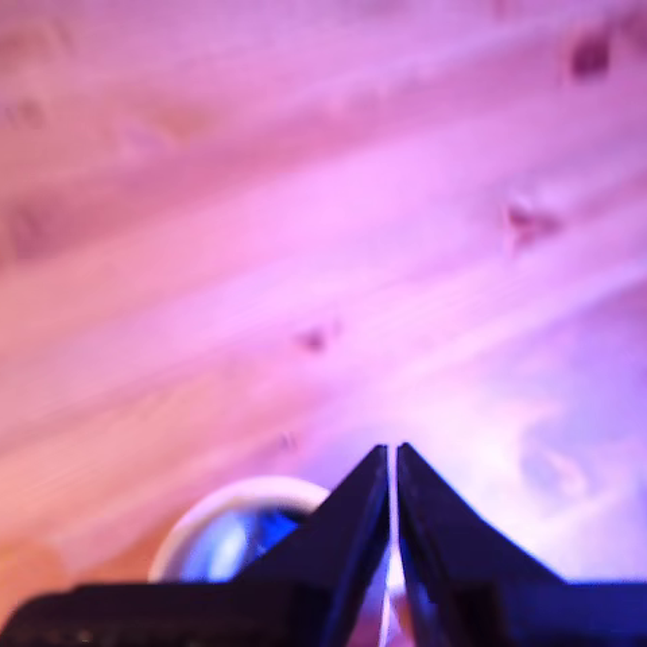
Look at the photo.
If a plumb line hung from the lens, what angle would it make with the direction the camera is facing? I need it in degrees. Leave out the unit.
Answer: 20
